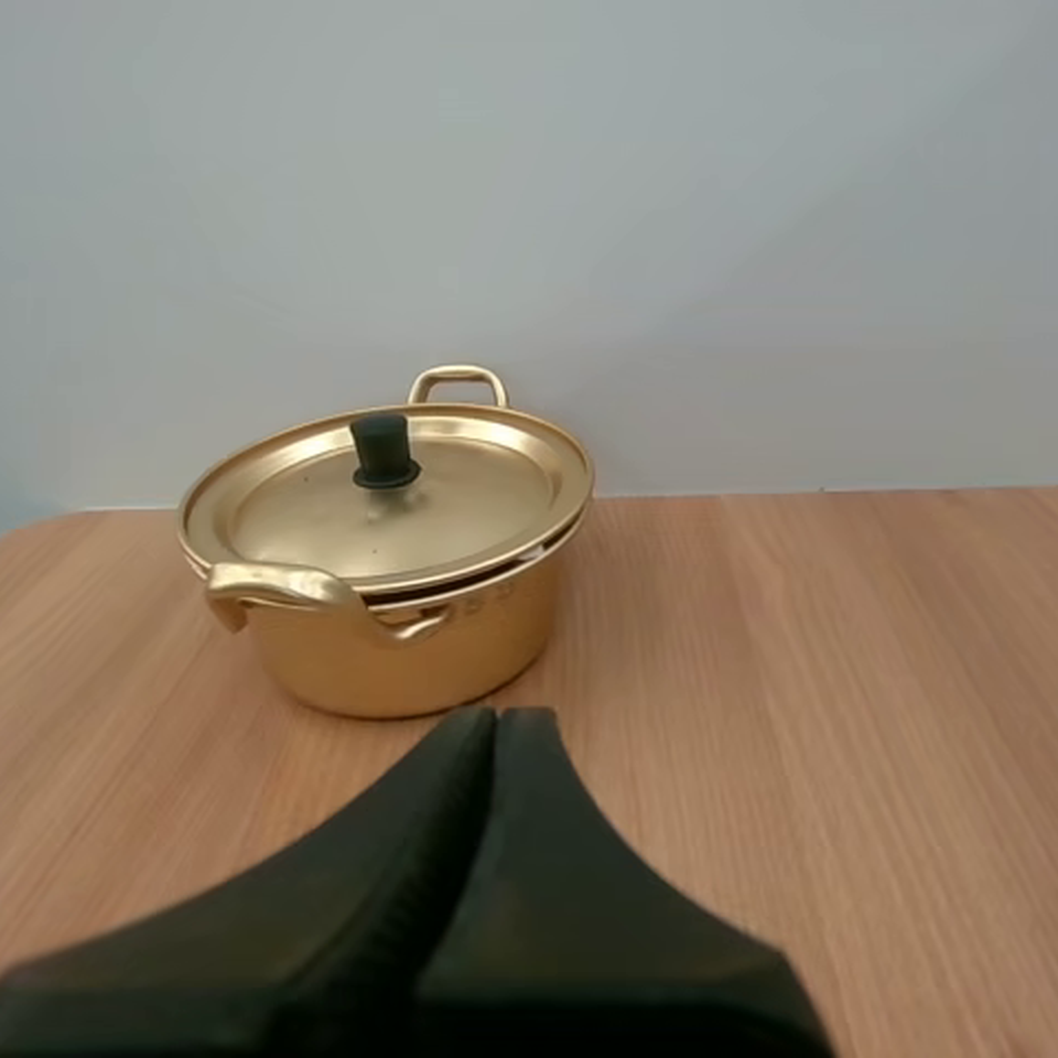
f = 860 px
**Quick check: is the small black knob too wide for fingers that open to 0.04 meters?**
nope

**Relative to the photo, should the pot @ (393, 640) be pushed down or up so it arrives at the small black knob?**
up

